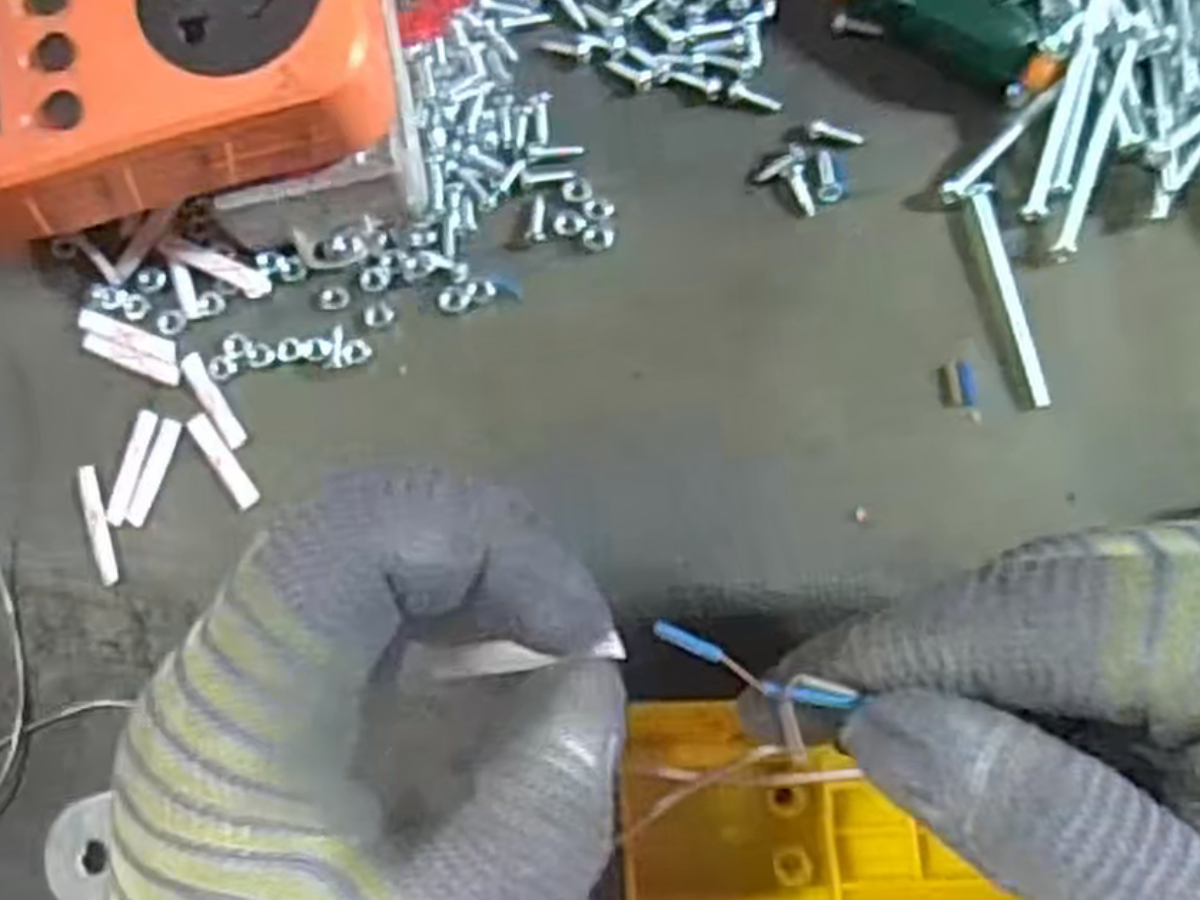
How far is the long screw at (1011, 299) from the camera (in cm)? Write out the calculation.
Endpoints: (974, 192), (1039, 411)
Actual size ≈ 5.5 cm
Size in pixels = √((1039 − 974)² + (411 − 192)²) = 228 px
Focal length ≈ 1100 px
Depth = focal length × actual size ÷ size in pixels = 1100 × 5.5 ÷ 228 = 26.5 cm
